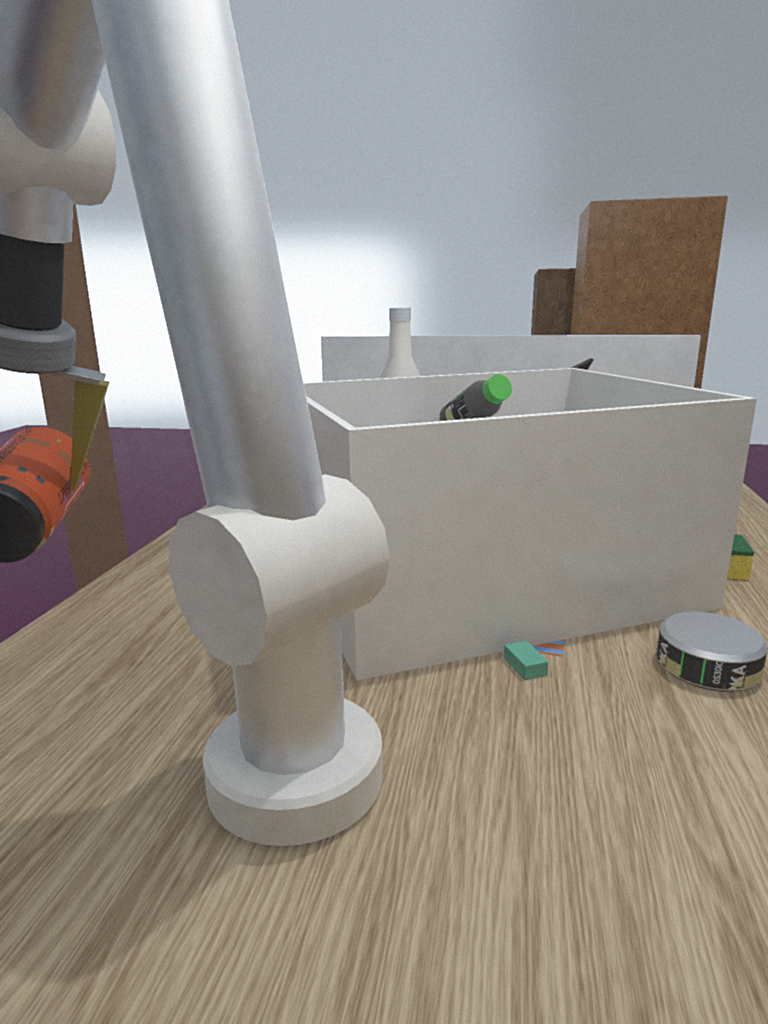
- Along the viewing direction, how far away is the spot at pixel <627, 227>?
1. 375.0 cm 2. 218.4 cm 3. 74.1 cm 4. 127.2 cm
- 2
- From the camera, how far is the bottle at <478, 399>?
1. 25.7 cm 2. 123.6 cm 3. 73.3 cm 4. 43.4 cm
- 3
- How much is the distance from the bottle at <478, 399> to the block at <526, 660>?
1. 30.6 cm 2. 54.5 cm
- 1
- What depth does the camera see the block at <526, 660> at?
1. 30.9 cm 2. 56.6 cm
- 2
- Guess how far the can at <711, 651> is from the lens.
1. 53.7 cm 2. 96.7 cm
- 1
- Please identify which of the spot at pixel <191, 621> and the spot at pixel <69, 304> is nearest the camera.
1. the spot at pixel <191, 621> 2. the spot at pixel <69, 304>
- 1
